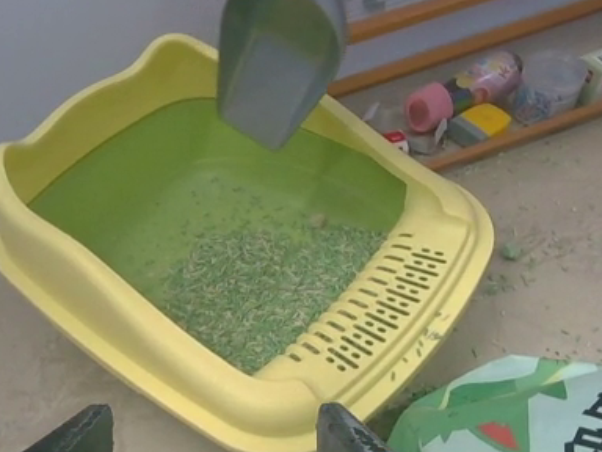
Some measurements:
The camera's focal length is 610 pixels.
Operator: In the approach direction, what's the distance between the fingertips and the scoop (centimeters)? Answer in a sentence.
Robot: Along the gripper's pointing direction, the scoop lies ahead of the fingertips by 29.2 cm.
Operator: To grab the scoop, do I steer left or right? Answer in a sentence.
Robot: To center on the scoop, the arm must translate right.
